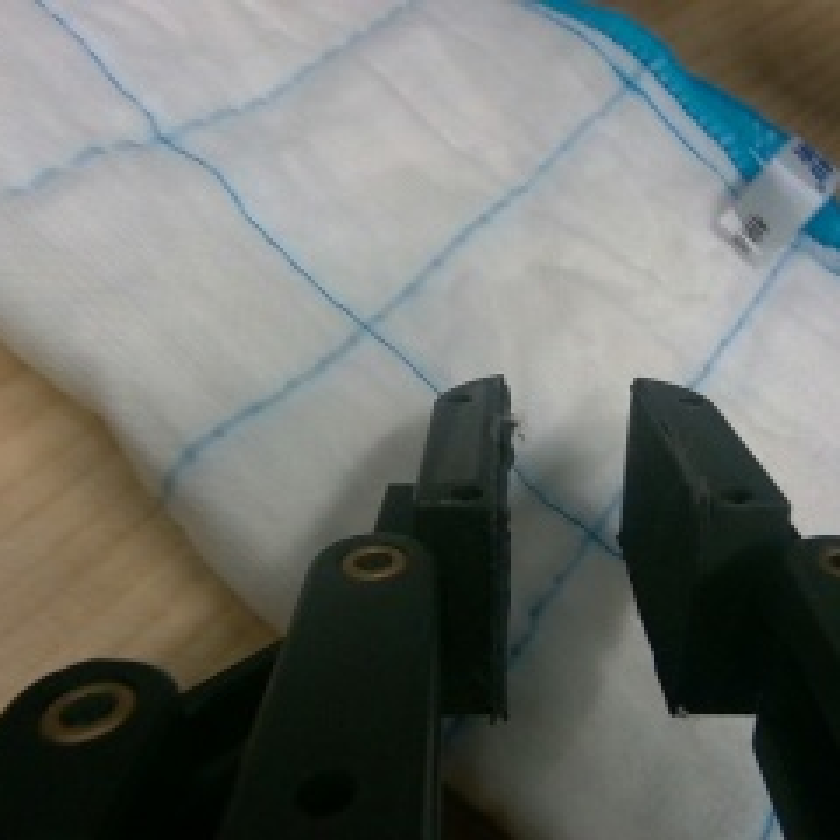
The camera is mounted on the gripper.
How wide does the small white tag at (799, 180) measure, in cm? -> approx. 1.3 cm
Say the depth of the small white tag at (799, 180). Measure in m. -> approx. 0.145 m
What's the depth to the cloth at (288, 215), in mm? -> approx. 131 mm
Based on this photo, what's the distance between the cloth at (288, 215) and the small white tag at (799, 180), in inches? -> approx. 3.8 in
